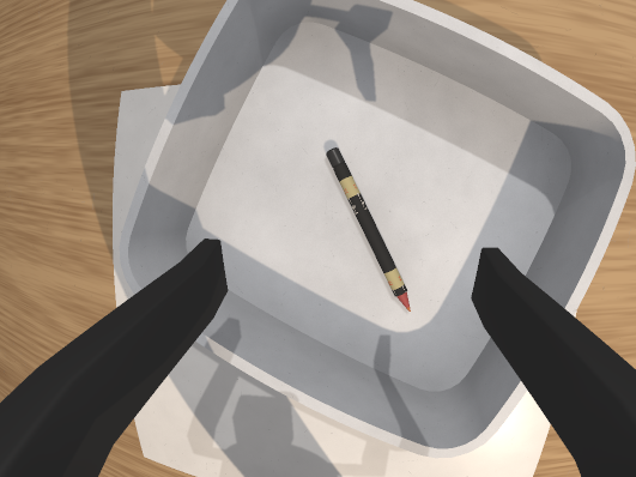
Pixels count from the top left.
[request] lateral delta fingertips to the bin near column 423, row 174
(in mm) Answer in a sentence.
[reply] Measured left/right from the fingertips, the bin near column 423, row 174 sits 44 millimeters to the right.
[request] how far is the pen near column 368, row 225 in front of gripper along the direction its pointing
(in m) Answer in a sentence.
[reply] The forward offset of the pen near column 368, row 225 from the gripper's fingertips along the gripper's pointing direction is 0.104 meters.
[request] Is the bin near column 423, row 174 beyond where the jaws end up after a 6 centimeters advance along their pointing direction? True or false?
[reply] true
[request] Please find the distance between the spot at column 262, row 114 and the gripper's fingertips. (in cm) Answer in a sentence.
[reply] The distance separating the spot at column 262, row 114 from the fingertips is 16.0 centimeters.
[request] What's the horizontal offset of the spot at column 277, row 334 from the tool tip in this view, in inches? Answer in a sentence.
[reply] The lateral offset of the spot at column 277, row 334 from the gripper fingertips is 1.8 inches to the left.
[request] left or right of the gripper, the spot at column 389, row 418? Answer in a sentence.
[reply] In the photo, the spot at column 389, row 418 is found to the right of the gripper.
